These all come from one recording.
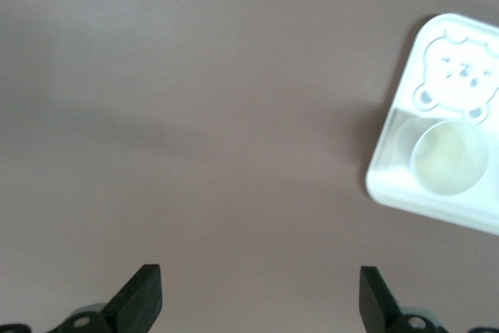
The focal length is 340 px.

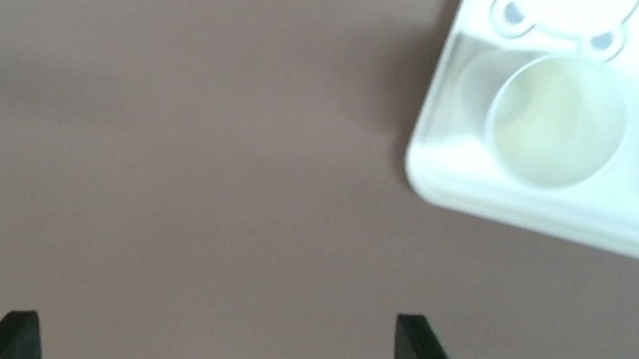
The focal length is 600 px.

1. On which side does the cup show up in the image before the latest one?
Right.
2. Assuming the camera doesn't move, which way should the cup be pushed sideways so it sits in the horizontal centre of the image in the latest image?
Left.
